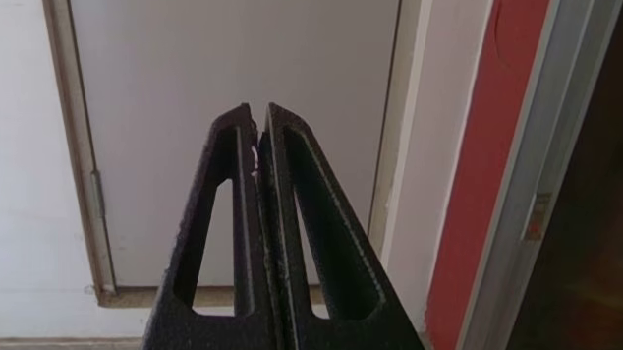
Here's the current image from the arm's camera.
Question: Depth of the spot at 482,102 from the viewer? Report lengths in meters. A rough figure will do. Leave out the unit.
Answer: 1.03

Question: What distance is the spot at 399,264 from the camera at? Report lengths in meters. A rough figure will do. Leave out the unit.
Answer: 1.30

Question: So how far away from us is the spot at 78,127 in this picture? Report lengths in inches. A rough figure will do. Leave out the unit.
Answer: 43

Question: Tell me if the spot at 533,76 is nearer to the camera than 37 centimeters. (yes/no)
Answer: no

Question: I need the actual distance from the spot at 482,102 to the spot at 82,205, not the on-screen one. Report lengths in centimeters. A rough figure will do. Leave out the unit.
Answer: 72

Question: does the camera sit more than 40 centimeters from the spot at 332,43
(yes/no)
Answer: yes

